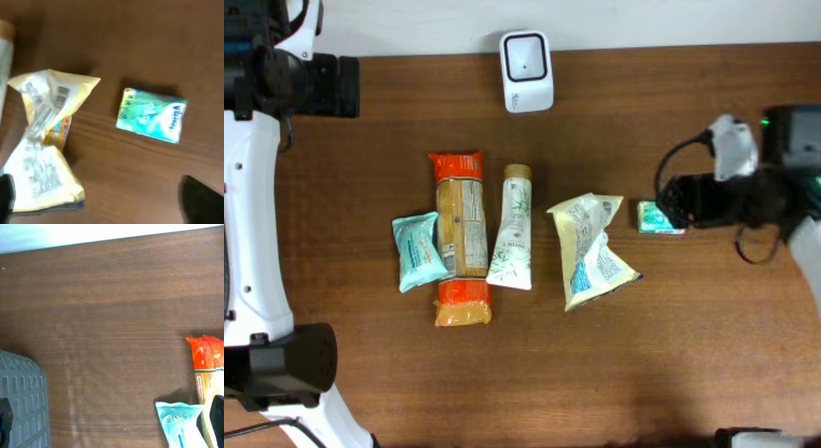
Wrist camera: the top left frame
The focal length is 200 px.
How far left or right should I steer the arm to line up with the green tissue pack at column 152, row 114 (mm)? Roughly is fine.
64 right
If we only count the gripper's forward direction, how far is the yellow pouch at column 45, row 149 from the fingertips (mm)? Roughly is fine.
115
How much farther forward along the gripper's axis is the green tissue pack at column 152, row 114 than the fingertips (mm)? Roughly is fine.
141
Looking at this frame, should the TCP go left to align with the yellow pouch at column 45, row 149? (yes/no)
Yes
